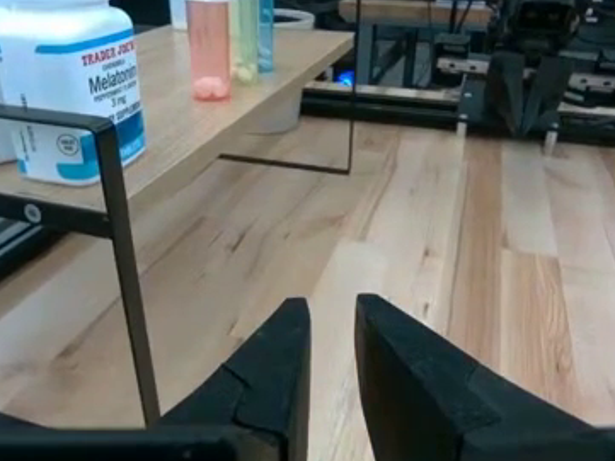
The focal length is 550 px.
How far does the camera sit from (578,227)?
0.508 metres

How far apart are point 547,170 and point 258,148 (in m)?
0.327

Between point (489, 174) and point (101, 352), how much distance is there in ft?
1.447

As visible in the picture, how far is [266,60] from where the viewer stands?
1.264 ft

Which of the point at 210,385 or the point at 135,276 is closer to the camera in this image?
the point at 210,385

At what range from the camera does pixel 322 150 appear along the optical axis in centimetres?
65.6

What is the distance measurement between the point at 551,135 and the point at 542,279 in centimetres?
31.8

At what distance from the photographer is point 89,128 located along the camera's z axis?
18.0cm

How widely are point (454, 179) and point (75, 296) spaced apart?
0.394 m

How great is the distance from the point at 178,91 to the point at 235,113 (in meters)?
0.057

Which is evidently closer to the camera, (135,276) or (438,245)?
(135,276)

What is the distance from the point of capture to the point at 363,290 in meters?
0.412

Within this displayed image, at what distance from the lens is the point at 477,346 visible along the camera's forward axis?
0.361 metres

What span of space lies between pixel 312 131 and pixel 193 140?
1.534 feet

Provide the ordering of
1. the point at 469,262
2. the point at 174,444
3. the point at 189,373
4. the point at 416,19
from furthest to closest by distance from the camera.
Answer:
the point at 416,19, the point at 469,262, the point at 189,373, the point at 174,444

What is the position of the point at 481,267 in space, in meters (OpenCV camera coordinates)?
(0.136, 0.030, 0.443)

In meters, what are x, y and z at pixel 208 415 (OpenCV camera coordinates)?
(-0.011, 0.021, 0.061)

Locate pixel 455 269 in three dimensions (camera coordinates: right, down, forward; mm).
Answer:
(115, 31, 439)

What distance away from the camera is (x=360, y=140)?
0.689 m

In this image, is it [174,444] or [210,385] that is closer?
[174,444]

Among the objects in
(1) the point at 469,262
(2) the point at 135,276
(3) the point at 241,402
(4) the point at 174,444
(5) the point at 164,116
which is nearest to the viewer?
(4) the point at 174,444

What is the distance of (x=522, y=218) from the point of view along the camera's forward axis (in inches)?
20.41

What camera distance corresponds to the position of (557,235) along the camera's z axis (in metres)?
0.491
